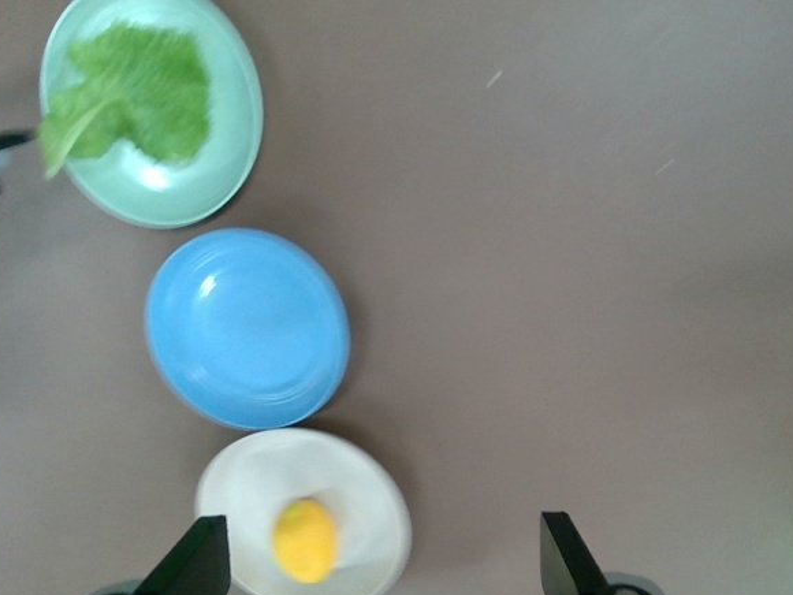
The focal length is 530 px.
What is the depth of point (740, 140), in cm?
42.1
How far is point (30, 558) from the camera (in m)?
0.652
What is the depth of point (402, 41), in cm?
43.4
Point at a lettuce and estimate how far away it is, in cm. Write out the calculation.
Pixel: (141, 95)
Opposite edges: (49, 103), (208, 85)
Size in the image = sqrt((208 - 49)**2 + (103 - 85)**2) = 160 px
Real size ~ 12.4 cm
Depth = focal length * real size / size in the image = 530 * 12.4 / 160 = 41.1 cm
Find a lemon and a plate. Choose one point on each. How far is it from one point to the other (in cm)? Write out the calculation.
Lemon: at (302, 534), depth ~ 51.0 cm
Plate: at (245, 318), depth ~ 51.0 cm
Gap across the image ~ 21.6 cm
Depth gap = 51.0 - 51.0 = 0.0 cm
Straight-line distance = sqrt(gap across the image**2 + depth gap**2) = sqrt(21.6**2 + 0.0**2) = 21.6 cm
